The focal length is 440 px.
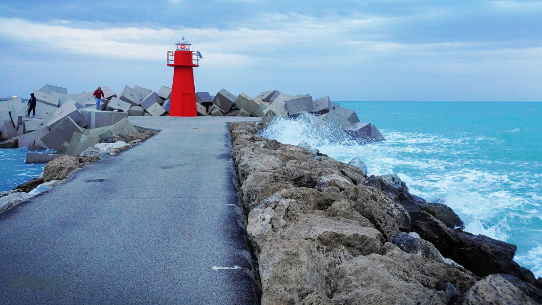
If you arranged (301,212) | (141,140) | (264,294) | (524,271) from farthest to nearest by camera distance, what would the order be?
(141,140) > (524,271) > (301,212) > (264,294)

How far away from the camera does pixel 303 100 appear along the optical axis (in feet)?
69.9

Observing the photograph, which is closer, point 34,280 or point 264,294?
point 264,294

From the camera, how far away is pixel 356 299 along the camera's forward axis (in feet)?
8.09

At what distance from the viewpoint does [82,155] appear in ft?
30.9

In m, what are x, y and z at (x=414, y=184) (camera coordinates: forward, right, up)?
(12.79, 4.25, -0.94)

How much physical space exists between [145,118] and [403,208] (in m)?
16.8

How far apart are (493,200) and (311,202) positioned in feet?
29.8

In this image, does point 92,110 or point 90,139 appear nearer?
point 90,139

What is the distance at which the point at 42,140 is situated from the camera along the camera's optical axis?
17450 millimetres

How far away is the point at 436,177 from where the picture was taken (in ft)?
45.7

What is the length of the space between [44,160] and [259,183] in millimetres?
13791

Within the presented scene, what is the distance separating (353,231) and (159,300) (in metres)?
1.46

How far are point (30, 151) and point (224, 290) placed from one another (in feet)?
58.7

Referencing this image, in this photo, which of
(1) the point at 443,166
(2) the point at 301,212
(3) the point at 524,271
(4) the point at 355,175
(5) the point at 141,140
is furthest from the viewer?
(1) the point at 443,166

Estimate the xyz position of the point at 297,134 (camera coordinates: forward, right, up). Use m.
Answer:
(18.71, 1.14, 0.76)

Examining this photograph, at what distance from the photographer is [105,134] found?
1290cm

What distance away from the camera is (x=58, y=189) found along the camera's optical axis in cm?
591

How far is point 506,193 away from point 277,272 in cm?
1161

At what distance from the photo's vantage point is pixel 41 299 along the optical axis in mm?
2921

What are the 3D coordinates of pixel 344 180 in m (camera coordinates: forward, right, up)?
(5.26, 0.88, -0.33)

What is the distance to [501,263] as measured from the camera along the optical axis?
494 cm

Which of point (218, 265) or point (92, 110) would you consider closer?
point (218, 265)
